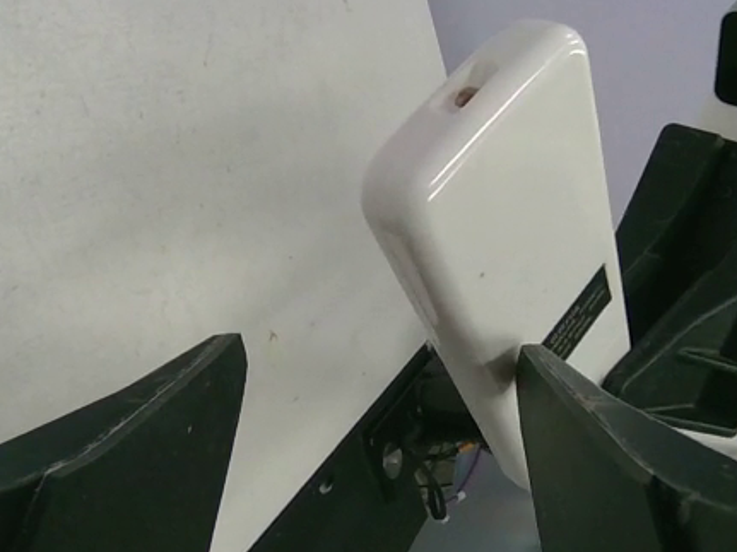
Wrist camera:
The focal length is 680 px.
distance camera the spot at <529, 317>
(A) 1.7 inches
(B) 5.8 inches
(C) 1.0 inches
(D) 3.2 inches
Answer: B
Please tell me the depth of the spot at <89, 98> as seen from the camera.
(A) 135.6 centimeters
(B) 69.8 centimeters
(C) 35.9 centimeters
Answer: C
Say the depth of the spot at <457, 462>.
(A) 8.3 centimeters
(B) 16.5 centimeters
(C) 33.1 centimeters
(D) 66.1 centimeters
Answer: D
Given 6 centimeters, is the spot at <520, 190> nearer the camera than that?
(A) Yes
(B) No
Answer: B
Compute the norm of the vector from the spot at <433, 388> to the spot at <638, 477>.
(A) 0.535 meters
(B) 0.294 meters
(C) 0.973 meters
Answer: A
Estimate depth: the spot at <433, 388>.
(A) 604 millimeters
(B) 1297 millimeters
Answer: A
